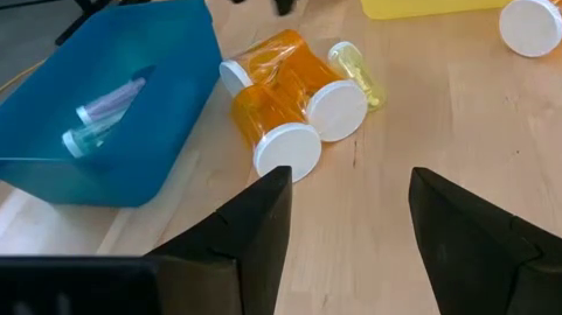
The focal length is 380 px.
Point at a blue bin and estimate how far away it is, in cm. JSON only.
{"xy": [137, 36], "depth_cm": 38.3}
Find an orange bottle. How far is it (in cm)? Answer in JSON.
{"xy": [545, 13], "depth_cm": 26.0}
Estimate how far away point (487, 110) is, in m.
0.263
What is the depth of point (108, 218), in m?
0.273
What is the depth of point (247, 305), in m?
0.063
